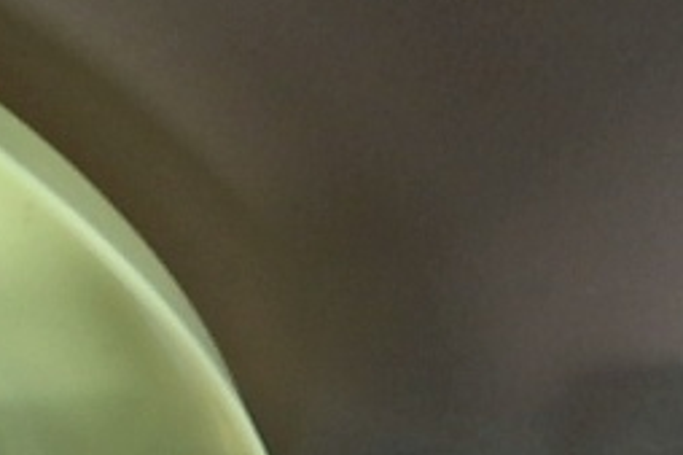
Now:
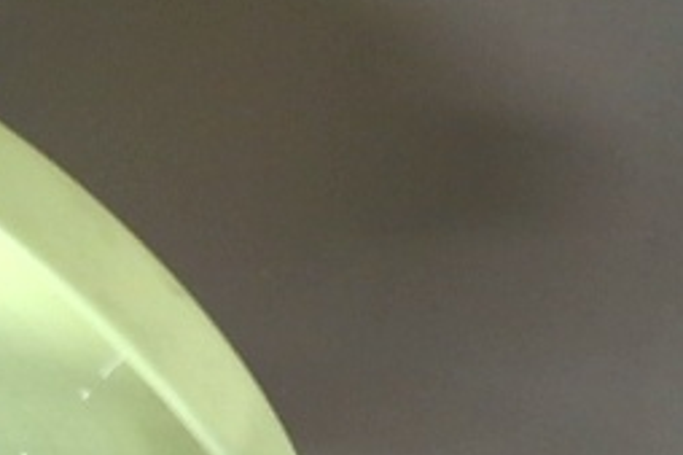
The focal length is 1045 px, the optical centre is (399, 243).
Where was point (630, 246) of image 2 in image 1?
[503, 324]
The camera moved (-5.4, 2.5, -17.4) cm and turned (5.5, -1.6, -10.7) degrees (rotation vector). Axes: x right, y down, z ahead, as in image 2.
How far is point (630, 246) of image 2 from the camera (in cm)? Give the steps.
In image 1: (503, 324)
Lens distortion: small
Corrected for the turn = (503, 324) rotated by (-5.5, 1.6, 10.7) degrees = (507, 447)
Shift in y = 447 - 246 = 201 px
Pixels from centre = 447 - 243 = 204 px
Depth = (focal length * move down - pixels from centre * move ahead) / shift = (1045 * 2.5 - 204 * (-17.4)) / 201 = (2612.5 - (-3549.6)) / 201 = 6162.1 / 201 = 30.7 cm
